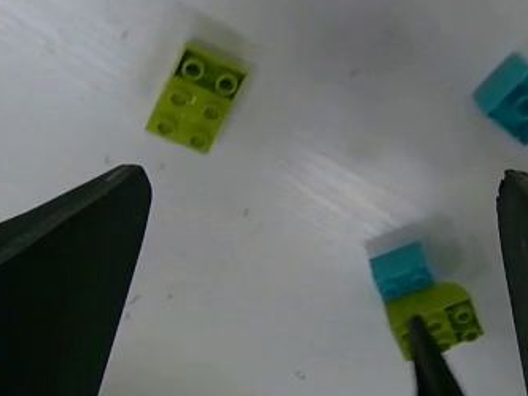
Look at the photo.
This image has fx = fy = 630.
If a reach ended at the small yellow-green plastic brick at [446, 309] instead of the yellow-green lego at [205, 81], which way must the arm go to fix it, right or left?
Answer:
left
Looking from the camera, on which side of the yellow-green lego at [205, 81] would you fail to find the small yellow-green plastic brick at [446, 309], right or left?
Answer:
left
